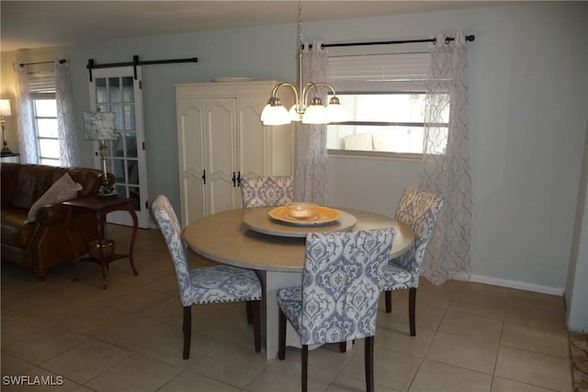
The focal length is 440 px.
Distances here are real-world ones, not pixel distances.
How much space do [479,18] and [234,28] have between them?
2.38m

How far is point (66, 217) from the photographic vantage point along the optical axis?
152 inches

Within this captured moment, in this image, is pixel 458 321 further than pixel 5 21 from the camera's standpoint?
No

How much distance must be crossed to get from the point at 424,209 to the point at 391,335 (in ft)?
2.88

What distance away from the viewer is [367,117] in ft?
13.9

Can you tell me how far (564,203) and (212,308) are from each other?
2.89m

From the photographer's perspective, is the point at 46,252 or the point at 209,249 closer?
the point at 209,249

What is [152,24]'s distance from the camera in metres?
4.37

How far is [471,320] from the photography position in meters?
3.18

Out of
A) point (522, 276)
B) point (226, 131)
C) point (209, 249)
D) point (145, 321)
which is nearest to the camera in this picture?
point (209, 249)

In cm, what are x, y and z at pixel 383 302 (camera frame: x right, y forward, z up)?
(71, 347, -84)

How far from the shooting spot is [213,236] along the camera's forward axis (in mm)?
2688

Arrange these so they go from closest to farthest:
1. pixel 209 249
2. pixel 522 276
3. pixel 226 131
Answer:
pixel 209 249 < pixel 522 276 < pixel 226 131

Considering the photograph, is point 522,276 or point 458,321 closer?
point 458,321

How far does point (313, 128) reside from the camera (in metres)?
4.17

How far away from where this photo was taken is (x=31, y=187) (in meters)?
4.61

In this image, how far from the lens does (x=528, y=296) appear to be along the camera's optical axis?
3.59 metres

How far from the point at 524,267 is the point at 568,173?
0.86 meters

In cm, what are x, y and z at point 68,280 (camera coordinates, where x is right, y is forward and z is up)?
(-200, 389, -75)

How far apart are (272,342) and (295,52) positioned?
2888mm

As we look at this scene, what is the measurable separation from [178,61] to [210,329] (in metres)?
3.20

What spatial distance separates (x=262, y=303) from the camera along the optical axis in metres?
2.77

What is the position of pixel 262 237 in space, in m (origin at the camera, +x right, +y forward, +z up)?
(-0.19, 2.68, -0.25)
